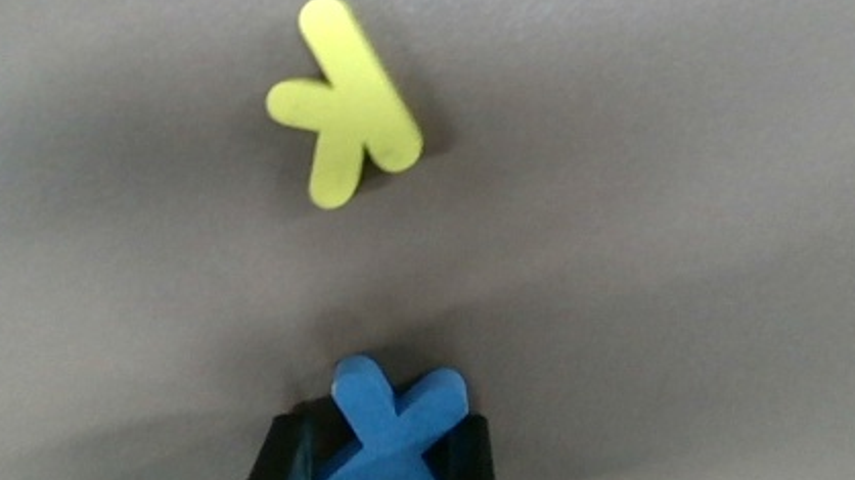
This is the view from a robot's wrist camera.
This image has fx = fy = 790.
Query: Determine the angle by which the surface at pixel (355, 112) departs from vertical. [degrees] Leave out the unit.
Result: 86
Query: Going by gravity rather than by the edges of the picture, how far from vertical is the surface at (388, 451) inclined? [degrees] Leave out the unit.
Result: 79
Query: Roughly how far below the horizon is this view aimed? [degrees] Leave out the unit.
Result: 74
